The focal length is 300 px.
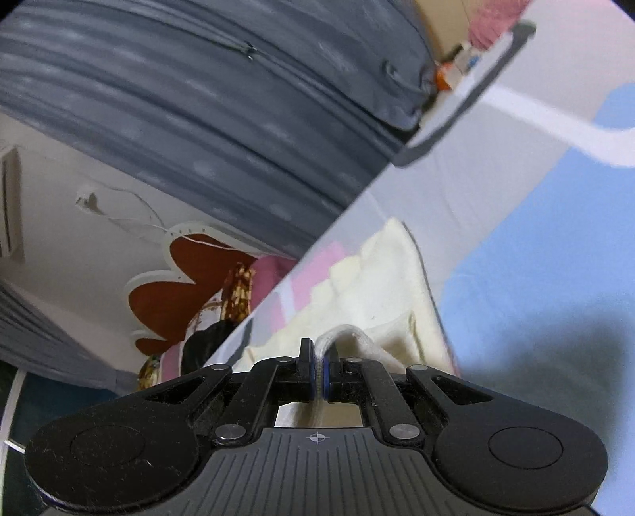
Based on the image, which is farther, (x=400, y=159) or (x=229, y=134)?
(x=229, y=134)

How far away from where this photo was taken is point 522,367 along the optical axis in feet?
0.415

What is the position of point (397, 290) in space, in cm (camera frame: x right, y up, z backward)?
(6.2, -1.3, -22.9)

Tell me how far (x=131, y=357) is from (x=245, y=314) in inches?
54.51

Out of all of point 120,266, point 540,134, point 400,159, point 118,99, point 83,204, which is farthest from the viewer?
point 120,266

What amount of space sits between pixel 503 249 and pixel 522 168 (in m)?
0.064

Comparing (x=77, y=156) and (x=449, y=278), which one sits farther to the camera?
(x=77, y=156)

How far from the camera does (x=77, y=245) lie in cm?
133.6

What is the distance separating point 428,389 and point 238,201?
3.955ft

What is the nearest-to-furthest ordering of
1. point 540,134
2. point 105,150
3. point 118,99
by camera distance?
point 540,134
point 118,99
point 105,150

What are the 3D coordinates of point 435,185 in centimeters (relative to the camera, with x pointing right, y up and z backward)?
(10.2, 7.7, -23.5)

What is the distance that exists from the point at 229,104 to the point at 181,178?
1.218 ft

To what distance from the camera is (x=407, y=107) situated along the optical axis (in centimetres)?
89.7

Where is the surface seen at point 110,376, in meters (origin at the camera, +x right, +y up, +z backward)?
(-1.528, -0.742, -1.682)

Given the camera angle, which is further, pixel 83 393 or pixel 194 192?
pixel 83 393

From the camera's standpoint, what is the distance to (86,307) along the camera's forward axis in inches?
66.52

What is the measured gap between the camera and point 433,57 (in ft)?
2.489

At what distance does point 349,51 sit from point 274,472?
3.537 ft

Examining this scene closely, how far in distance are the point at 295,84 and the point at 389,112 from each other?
1.159 ft

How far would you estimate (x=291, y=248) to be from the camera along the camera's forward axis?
138.2cm

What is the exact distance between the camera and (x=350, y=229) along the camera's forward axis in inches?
12.86

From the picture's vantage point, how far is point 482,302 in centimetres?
16.4

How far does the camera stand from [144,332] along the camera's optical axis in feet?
6.039
